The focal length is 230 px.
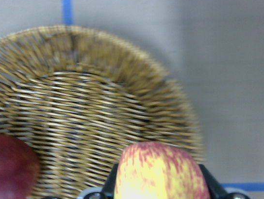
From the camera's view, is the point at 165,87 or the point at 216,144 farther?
the point at 216,144

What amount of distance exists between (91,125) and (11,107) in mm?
84

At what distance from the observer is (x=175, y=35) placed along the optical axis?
0.725ft

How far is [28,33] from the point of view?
0.625ft

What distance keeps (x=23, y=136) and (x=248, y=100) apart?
234 millimetres

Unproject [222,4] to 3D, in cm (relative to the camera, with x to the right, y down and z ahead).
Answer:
(8.6, -9.0, 21.4)

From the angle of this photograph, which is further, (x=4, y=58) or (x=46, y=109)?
(x=46, y=109)

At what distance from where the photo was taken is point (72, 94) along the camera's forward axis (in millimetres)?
230

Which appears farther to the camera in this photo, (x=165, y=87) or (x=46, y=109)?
(x=46, y=109)

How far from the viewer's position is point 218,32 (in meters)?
0.218

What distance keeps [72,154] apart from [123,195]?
0.455ft

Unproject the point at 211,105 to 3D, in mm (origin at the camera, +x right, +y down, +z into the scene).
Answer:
(81, 6, 227)

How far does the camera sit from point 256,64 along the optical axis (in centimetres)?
21.9

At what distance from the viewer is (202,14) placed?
216mm

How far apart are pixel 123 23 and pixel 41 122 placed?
0.129 metres

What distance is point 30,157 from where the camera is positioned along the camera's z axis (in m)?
0.212

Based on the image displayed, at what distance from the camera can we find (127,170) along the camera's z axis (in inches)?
4.75
